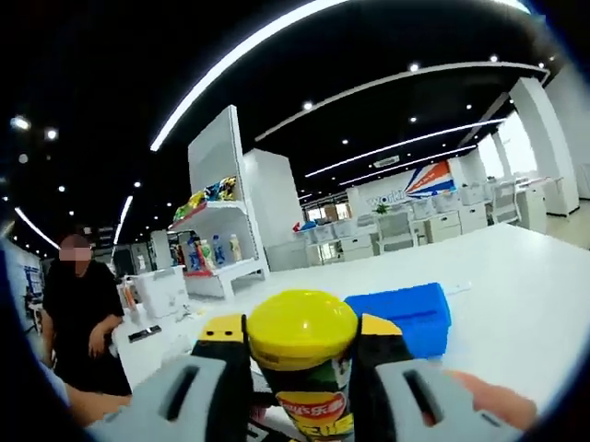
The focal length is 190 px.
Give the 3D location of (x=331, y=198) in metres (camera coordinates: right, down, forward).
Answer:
(0.767, -0.661, 5.570)

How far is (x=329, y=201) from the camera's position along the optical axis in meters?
5.579

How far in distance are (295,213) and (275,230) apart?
739mm

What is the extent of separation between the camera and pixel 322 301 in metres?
0.096

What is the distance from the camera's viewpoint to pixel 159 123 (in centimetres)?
182.3

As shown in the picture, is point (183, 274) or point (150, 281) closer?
point (150, 281)

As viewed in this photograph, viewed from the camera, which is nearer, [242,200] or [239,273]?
[239,273]

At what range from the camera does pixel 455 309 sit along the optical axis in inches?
11.97

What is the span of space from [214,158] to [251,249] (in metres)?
0.771

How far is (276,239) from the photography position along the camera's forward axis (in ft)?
9.748

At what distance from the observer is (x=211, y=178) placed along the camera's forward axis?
138.4 centimetres

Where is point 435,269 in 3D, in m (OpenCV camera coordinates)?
(0.466, 0.172, 0.566)

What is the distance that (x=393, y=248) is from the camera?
2157mm

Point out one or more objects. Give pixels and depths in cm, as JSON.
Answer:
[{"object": "yellow lid", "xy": [301, 330], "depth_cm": 7.8}]

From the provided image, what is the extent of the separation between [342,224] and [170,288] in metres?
2.214

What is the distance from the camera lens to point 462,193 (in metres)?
1.785

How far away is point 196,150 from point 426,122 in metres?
4.675

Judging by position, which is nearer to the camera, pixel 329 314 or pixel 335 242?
pixel 329 314
